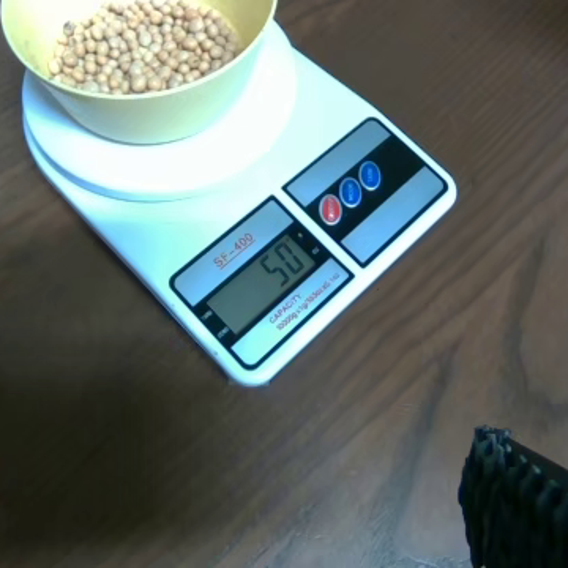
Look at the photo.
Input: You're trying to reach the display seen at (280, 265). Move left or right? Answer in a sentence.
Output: To bring the tool in line with the display seen at (280, 265), nudge it right.
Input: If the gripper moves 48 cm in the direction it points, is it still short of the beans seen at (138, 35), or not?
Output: no
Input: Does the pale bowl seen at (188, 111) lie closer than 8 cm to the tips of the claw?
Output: no
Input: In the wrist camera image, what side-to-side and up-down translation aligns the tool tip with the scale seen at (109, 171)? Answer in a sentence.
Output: The alignment correction needed for the scale seen at (109, 171) in the tool frame is 5.2 cm to the left and 1.5 cm up.
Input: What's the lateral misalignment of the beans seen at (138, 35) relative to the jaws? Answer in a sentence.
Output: The side-to-side move that centers the gripper on the beans seen at (138, 35) is 4.2 cm to the left.
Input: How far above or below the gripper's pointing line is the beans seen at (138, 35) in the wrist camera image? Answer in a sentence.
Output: In the tool frame, the up-or-down offset from the tool line to the beans seen at (138, 35) is 7.2 cm up.
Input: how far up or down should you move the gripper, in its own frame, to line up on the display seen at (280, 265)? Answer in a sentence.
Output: The TCP, moving up or down in the gripper frame to center on the display seen at (280, 265), needs to go 2.3 cm down.
